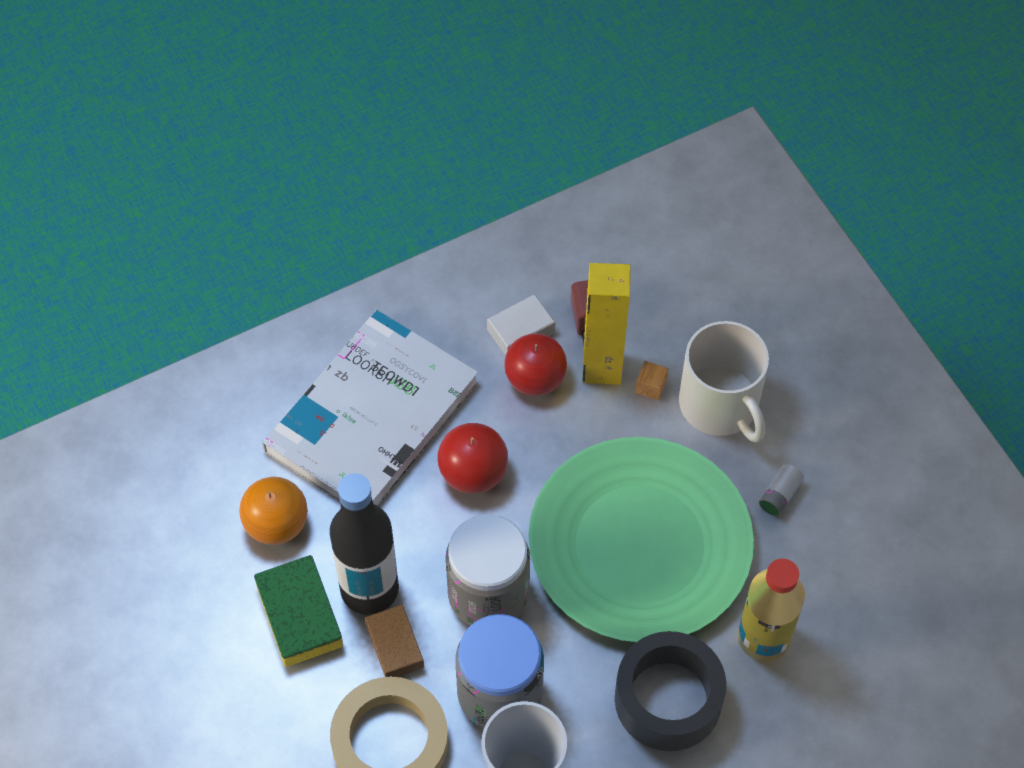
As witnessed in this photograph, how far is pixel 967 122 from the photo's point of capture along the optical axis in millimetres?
3270

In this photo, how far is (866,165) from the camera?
10.593 ft

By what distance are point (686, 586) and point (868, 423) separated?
277 mm

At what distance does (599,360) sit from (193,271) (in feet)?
3.890

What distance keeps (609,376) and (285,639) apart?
0.447 m

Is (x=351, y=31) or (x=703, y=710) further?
(x=351, y=31)

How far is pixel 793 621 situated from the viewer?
1.926 metres

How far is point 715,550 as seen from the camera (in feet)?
6.733

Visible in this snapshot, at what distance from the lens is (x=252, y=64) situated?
332.4cm

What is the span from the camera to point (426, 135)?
10.680 ft

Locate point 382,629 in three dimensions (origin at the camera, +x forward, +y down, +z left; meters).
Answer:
(1.995, 0.244, 0.129)

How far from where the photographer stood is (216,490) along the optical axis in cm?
209.3

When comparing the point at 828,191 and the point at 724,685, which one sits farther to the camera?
the point at 828,191

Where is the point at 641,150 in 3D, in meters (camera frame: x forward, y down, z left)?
(3.242, -0.377, -0.209)

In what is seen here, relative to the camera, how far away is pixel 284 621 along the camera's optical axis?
1.992 m

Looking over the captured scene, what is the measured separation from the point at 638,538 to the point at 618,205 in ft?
1.358
